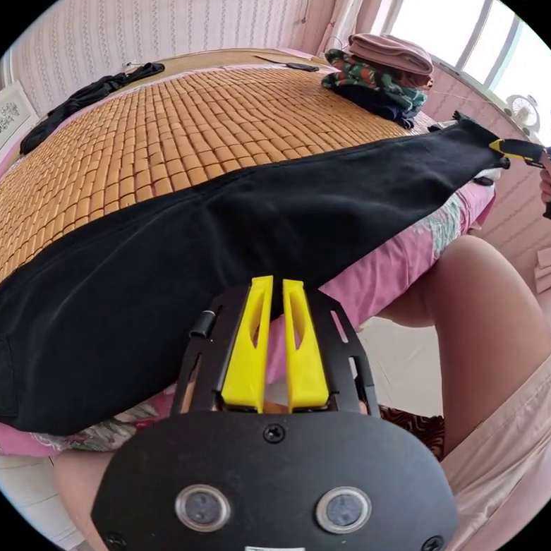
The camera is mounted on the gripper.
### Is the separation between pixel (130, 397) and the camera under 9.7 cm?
no

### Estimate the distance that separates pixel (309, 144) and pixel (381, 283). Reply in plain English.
Straight line: 32.6 cm.

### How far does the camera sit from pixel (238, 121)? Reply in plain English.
Close to 39.9 cm.

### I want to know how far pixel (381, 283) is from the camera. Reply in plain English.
Maybe 28.0 cm.

